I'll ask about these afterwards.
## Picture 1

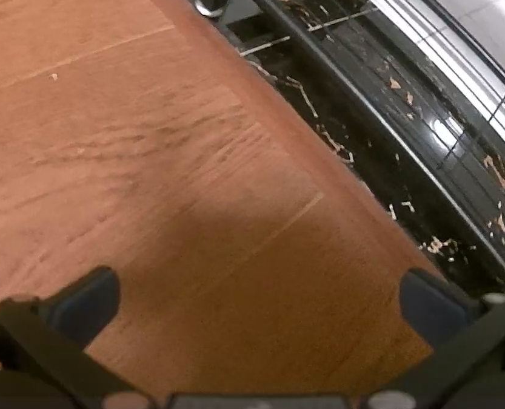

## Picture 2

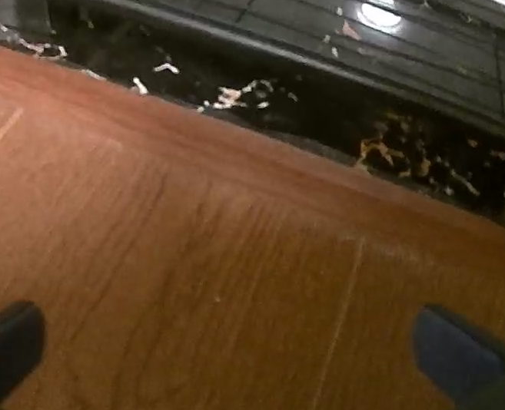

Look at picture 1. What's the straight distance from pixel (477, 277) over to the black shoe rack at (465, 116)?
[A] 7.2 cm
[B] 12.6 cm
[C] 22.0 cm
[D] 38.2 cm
C

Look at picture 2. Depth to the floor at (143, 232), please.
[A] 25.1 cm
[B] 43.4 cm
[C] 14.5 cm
A

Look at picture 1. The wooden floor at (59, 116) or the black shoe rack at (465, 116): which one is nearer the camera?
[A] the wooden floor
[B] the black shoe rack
A

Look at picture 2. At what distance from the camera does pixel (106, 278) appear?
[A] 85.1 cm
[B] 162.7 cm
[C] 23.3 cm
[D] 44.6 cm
C

